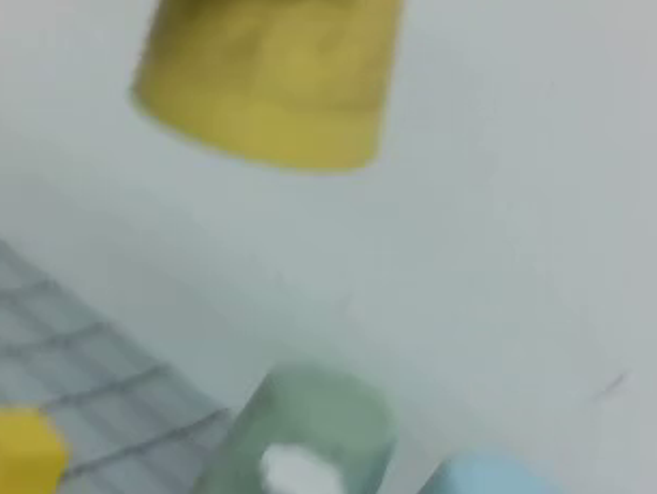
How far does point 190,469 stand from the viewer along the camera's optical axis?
594mm

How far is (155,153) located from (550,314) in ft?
0.73

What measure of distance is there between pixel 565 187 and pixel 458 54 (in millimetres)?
75

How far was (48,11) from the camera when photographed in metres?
0.69

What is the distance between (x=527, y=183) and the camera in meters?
0.58

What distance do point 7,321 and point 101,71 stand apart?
142mm

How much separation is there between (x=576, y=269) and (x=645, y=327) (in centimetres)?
3.7

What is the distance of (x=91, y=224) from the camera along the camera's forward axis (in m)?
0.70

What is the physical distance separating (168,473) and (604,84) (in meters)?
0.25

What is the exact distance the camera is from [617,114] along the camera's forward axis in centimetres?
55.4

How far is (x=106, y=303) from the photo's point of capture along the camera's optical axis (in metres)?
0.70

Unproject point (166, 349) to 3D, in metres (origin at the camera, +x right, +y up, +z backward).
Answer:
(-0.086, -0.054, -0.687)

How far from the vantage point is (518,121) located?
57.4 cm

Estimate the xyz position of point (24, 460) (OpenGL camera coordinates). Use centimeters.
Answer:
(-12.1, -8.5, -50.5)

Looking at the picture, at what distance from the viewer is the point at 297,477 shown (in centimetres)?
38.6

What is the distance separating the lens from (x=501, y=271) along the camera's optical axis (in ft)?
1.93

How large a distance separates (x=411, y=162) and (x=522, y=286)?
0.08m

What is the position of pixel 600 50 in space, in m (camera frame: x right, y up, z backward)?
(0.110, 0.079, -0.553)
